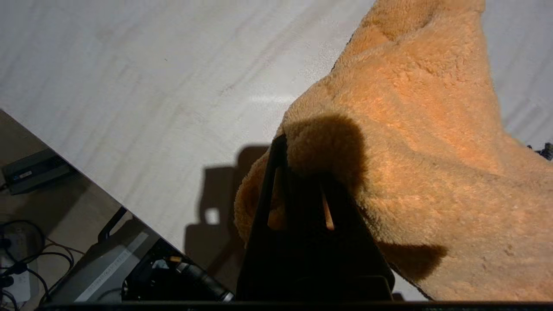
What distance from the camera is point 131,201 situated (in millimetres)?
167

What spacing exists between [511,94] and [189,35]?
0.644 feet

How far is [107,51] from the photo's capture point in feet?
0.56

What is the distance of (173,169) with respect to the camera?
0.549ft

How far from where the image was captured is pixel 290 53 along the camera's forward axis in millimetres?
167

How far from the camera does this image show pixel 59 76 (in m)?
0.17

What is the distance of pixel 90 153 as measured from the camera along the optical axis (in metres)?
0.17

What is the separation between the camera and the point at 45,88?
170 mm

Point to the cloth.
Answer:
(423, 142)

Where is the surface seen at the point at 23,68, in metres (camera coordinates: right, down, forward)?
(-0.155, -0.055, 0.170)

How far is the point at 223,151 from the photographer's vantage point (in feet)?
0.55

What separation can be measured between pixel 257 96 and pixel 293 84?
2.3 centimetres

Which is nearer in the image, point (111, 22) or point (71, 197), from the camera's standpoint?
point (111, 22)

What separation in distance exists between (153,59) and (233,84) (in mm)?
52

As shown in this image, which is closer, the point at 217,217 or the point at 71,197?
the point at 217,217

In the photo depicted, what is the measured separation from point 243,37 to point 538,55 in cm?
17.7

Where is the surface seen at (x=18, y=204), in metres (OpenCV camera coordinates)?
(-0.872, 0.160, 0.936)

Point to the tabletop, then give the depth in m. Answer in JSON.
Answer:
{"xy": [151, 87], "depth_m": 0.168}
